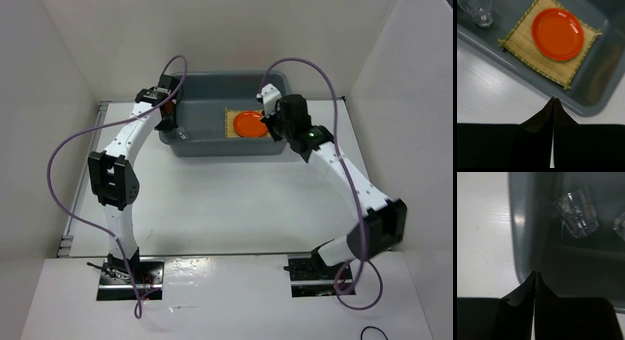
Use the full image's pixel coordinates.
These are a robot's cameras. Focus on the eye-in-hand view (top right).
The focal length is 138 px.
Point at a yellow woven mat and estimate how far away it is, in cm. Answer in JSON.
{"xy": [524, 47], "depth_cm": 37.3}
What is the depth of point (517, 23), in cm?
37.5
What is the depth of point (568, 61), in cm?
41.1
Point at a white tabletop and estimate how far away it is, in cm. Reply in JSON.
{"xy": [487, 98], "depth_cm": 34.5}
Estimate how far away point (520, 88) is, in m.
0.371
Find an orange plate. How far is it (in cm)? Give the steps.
Pixel: (557, 32)
Edges: (539, 13), (576, 55)
Size in the image = sqrt((576 - 539)^2 + (55 - 13)^2) = 56 px
Physical size ≈ 15.7 cm
Distance from the camera = focal length * physical size / size in the image = 138 * 15.7 / 56 = 38.7 cm
